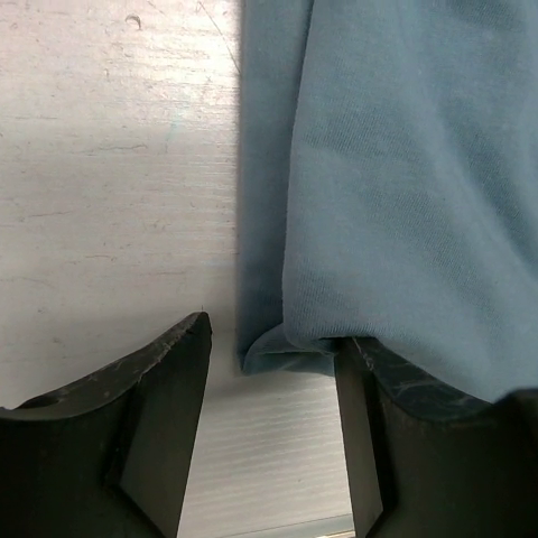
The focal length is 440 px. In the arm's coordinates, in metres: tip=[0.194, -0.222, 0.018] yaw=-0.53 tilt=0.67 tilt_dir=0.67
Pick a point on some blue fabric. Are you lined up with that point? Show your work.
Blue fabric: at (446, 154)
Spot straight below the gripper: (269, 322)
Offset right in the image: about 0.057 m
Offset up in the image: about 0.055 m
Image right, in the arm's axes = (cos(yaw), sin(yaw)) = (cos(-0.53), sin(-0.53)) = (0.863, -0.506)
Image up, in the arm's axes = (-sin(yaw), cos(yaw)) = (0.506, 0.863)
Move = offset right * image right + offset up * image up = 0.057 * (0.863, -0.506) + 0.055 * (0.506, 0.863) = (0.077, 0.019) m
Goal = tip + move = (0.194, -0.222) + (0.077, 0.019) = (0.271, -0.203) m
Distance to move = sqrt(0.077^2 + 0.019^2) = 0.079 m
Lined up (within 0.02 m)? 0.079 >= 0.02, so no
